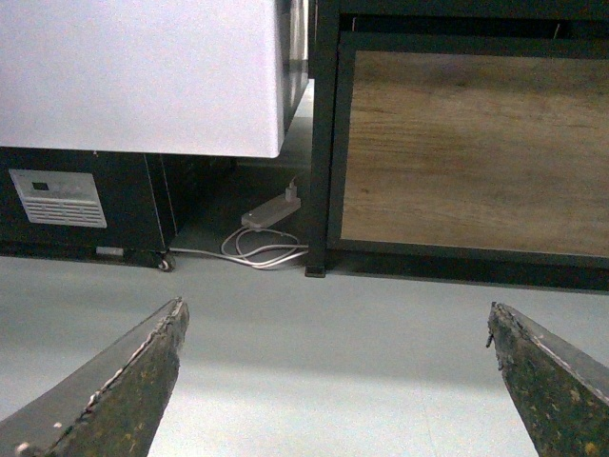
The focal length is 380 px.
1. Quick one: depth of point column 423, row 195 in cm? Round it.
85 cm.
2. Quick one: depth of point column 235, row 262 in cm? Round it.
99 cm.
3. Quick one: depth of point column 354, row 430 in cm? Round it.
65 cm.
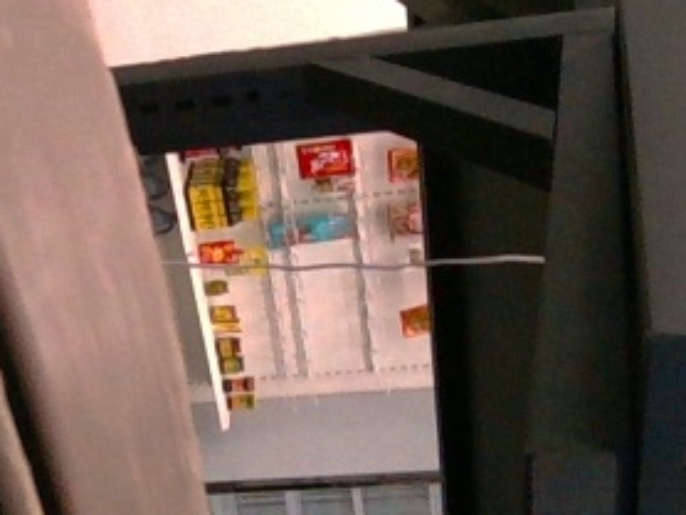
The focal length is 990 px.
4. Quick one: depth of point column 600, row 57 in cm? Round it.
59 cm.
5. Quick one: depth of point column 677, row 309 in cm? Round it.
29 cm.
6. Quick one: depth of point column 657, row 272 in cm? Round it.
30 cm.
